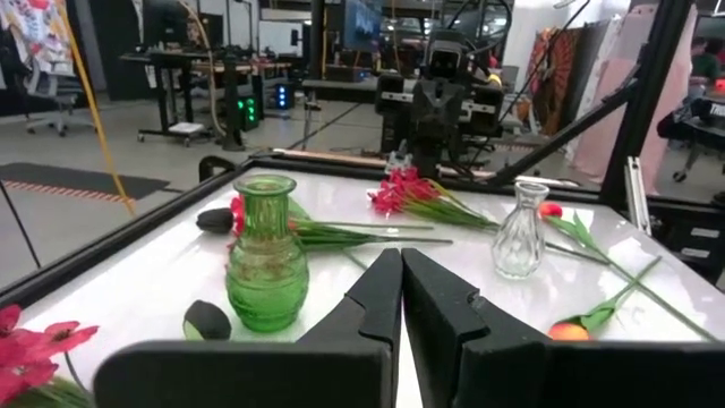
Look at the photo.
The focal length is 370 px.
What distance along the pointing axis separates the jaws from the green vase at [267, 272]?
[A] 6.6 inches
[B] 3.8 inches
A
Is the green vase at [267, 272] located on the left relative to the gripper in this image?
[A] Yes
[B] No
A
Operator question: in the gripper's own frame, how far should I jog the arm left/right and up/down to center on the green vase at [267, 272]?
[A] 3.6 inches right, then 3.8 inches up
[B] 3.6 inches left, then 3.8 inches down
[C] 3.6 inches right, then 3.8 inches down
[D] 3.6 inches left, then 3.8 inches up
B
